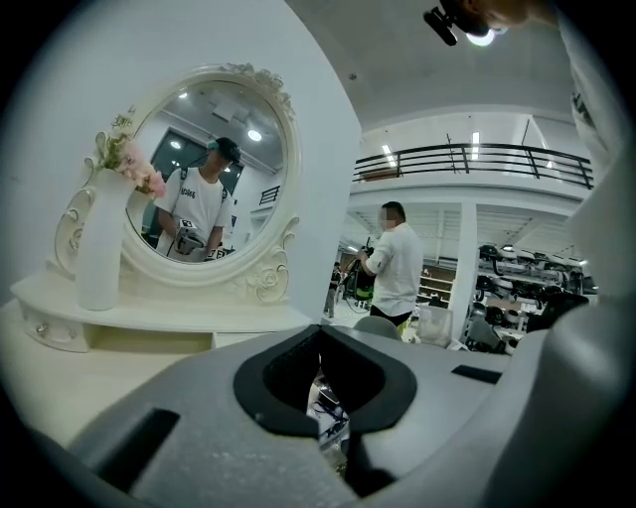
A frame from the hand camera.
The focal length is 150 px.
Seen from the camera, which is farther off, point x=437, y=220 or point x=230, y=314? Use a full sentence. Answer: Comparing how far point x=437, y=220 and point x=230, y=314 are from the camera, the farther is point x=437, y=220.
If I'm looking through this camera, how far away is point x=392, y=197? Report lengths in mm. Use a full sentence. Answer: Along the camera's viewing axis, point x=392, y=197 is 2447mm out.
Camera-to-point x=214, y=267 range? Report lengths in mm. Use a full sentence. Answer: In camera coordinates, point x=214, y=267 has a depth of 332mm.
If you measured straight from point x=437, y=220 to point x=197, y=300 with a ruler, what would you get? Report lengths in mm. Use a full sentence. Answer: Taking depth into account, point x=437, y=220 and point x=197, y=300 are 3897mm apart.
